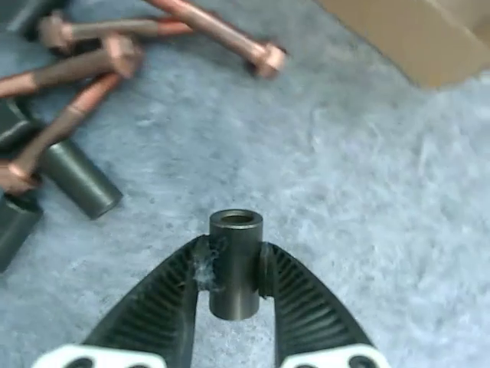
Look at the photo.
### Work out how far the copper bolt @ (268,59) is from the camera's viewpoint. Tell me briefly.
14.7 cm from the camera.

